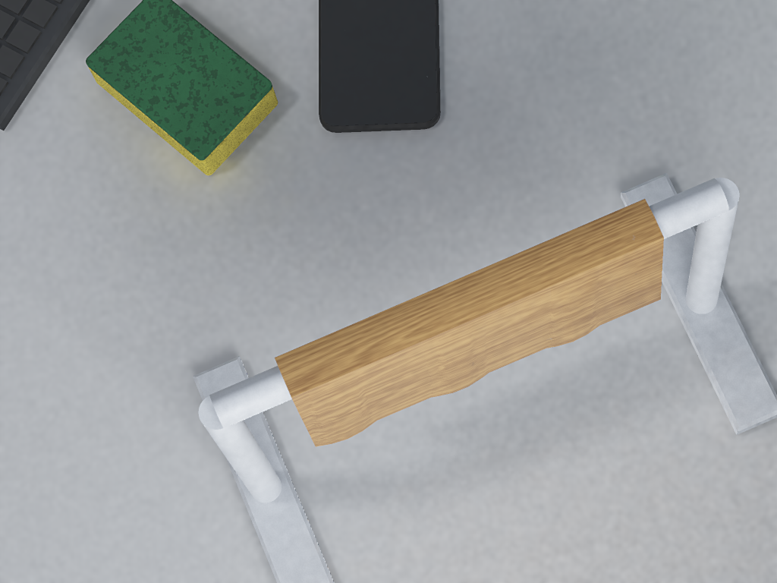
Distance from camera to pixel (435, 92): does it exceed 0.7 m? Answer in JSON. Answer: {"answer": true}
Need depth of the sponge at pixel (183, 82) from the camera. (Unit: m) No need to be exact. Answer in JSON. Answer: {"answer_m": 1.3}
Range to pixel (402, 17), in m? No need to be exact. Answer in JSON. Answer: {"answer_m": 1.4}
